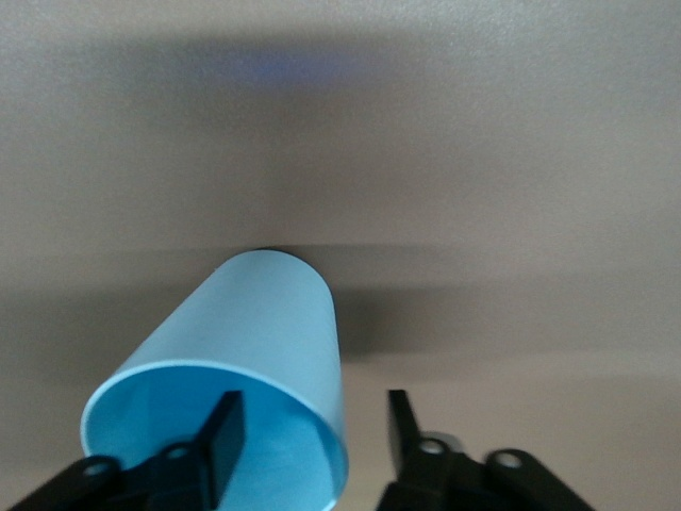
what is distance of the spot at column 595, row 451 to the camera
22.7cm

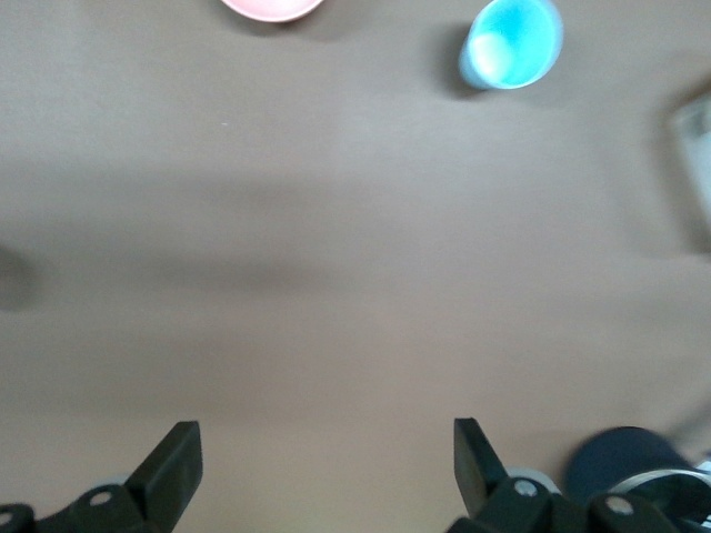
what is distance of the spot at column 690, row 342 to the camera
53.5cm

